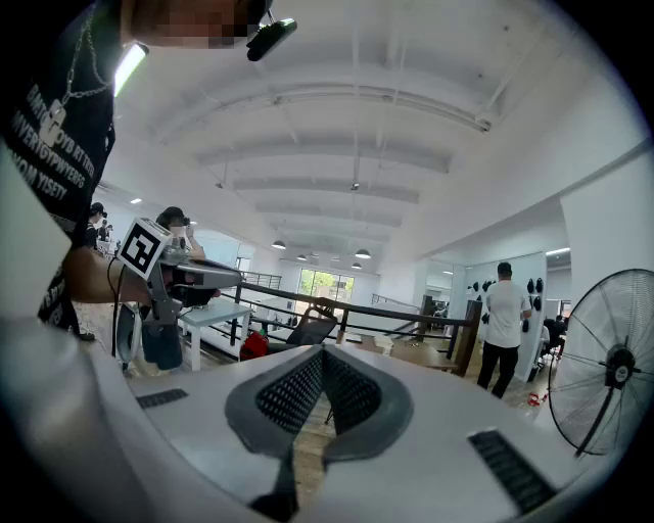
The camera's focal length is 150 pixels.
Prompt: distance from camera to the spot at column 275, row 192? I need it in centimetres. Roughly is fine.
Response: 448 cm

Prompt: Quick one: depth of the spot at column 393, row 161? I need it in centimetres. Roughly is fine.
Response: 237 cm

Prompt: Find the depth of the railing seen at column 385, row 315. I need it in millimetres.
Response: 1587 mm

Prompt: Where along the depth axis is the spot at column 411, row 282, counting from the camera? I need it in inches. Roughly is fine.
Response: 160 in

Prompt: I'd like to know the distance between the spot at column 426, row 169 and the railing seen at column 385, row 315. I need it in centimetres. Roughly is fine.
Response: 268 cm

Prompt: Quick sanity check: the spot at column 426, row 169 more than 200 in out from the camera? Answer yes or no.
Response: no

